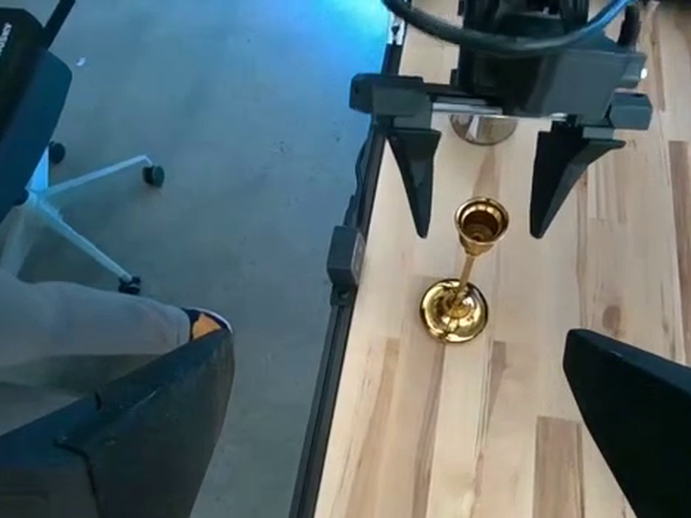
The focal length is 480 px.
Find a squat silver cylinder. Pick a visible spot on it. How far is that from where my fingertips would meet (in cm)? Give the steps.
Where the fingertips would meet: pixel (411, 347), depth ≈ 10.9 cm
Squat silver cylinder: pixel (481, 130), depth ≈ 53.2 cm
Forward = object depth - fingertip depth = 53.2 - 10.9 = 42.3 cm
Right of the fingertips ≈ 11.9 cm
Down from the fingertips ≈ -17.0 cm
Total distance = √(forward² + right² + down²) = √(42.3² + 11.9² + (-17.0)²) = 47.1 cm
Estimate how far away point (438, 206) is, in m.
0.526
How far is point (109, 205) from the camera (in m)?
1.588
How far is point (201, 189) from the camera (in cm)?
158.6
